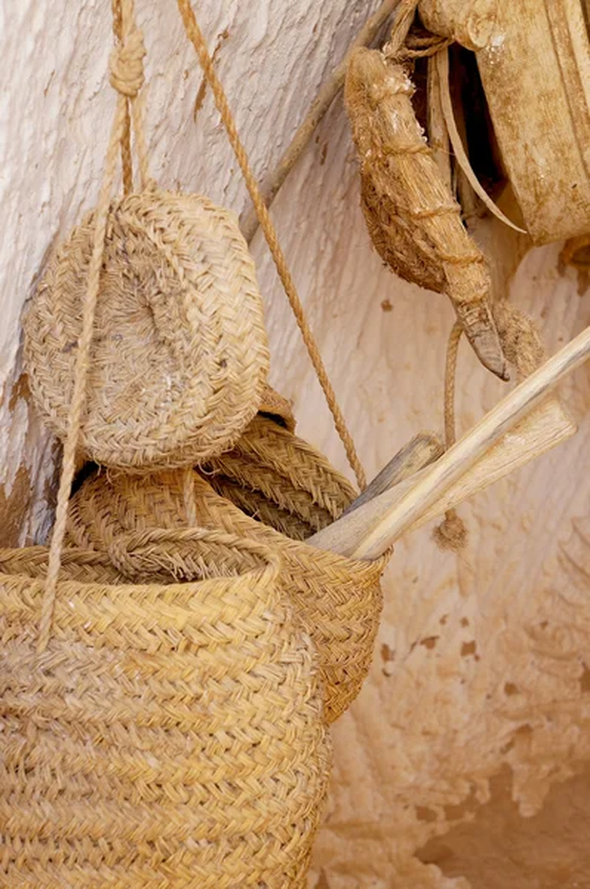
1. What's the length of the vector from the wooden stick at <400, 467> to the hanging woven bag at <301, 574>?
approx. 0.16 metres
2. From this vantage point, how far off is the hanging rope at <451, 520>?
approx. 1.71 metres
3. Find the depth of the wooden stick at <400, 467>.
approx. 1.46 metres
4. Give me the depth of the hanging woven bag at <301, 574>.
approx. 1.36 metres
5. What's the z-distance of the thin twisted cord at <82, 377> from the camera?
approx. 1.26 metres
